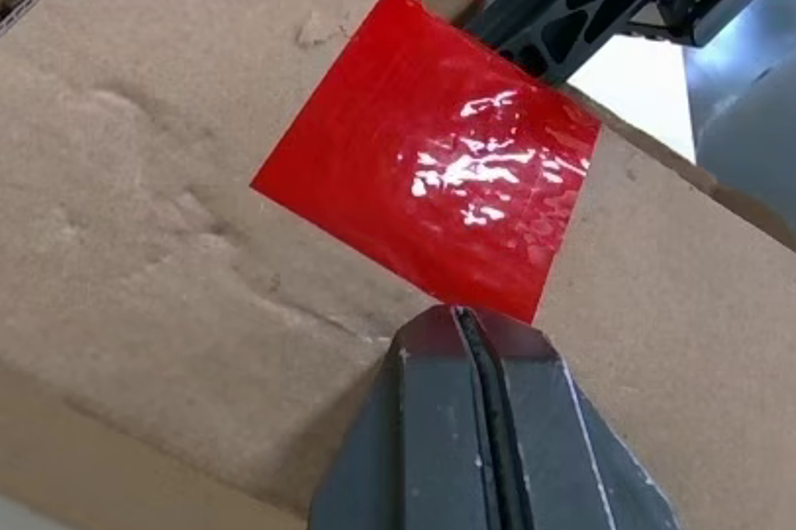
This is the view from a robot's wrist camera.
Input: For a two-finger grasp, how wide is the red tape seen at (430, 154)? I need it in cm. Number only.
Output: 4.5
